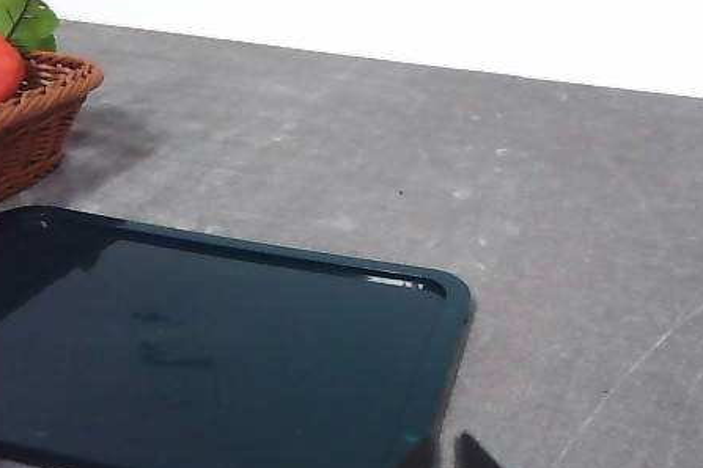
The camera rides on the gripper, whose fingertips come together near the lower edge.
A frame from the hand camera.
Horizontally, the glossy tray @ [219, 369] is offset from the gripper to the left.
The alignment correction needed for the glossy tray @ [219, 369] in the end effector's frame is 10 cm left and 7 cm down.
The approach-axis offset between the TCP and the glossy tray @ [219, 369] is 17 cm.
